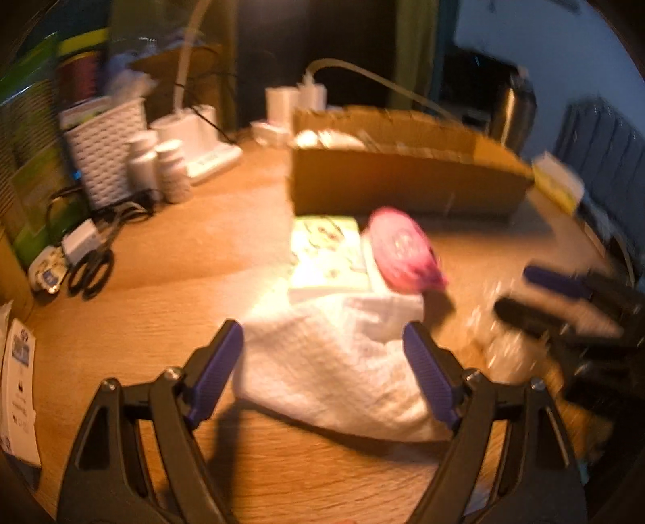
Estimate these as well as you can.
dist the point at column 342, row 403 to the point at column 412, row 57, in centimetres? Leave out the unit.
102.7
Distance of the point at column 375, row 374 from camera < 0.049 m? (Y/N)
N
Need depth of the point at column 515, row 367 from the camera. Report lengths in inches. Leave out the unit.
4.4
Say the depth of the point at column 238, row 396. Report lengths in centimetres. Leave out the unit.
10.6
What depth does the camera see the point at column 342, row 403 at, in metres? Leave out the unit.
0.092
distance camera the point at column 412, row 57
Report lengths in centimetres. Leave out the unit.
63.3
